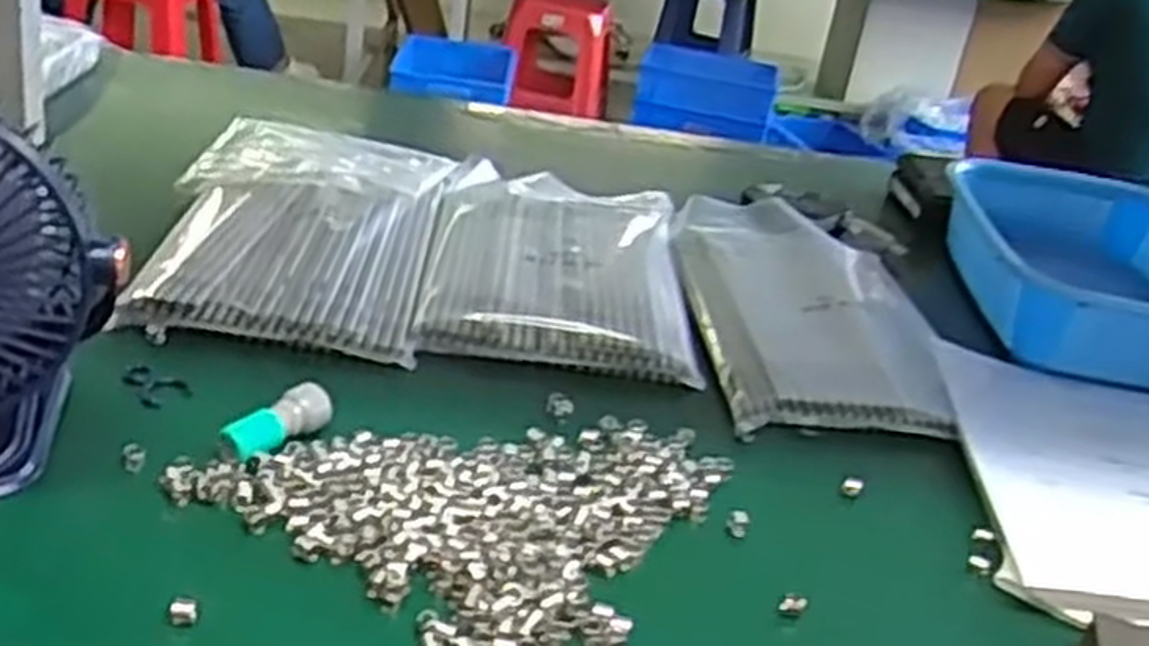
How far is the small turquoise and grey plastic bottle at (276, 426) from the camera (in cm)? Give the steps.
Endpoints: (230, 451), (329, 394)
Actual span ≈ 6.0 cm
Apparent span = √((329 - 230)² + (451 - 394)²) = 114 px
Focal length ≈ 1170 px
Distance from the camera = focal length · actual span / apparent span = 1170 · 6.0 / 114 = 61.6 cm
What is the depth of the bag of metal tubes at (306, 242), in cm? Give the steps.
Endpoints: (116, 307), (415, 365)
Actual span ≈ 22.0 cm
Apparent span = √((415 - 116)² + (365 - 307)²) = 305 px
Distance from the camera = focal length · actual span / apparent span = 1170 · 22.0 / 305 = 84.4 cm
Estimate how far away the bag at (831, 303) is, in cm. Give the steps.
Endpoints: (685, 203), (955, 437)
Actual span ≈ 26.1 cm
Apparent span = √((955 - 685)² + (437 - 203)²) = 357 px
Distance from the camera = focal length · actual span / apparent span = 1170 · 26.1 / 357 = 85.5 cm
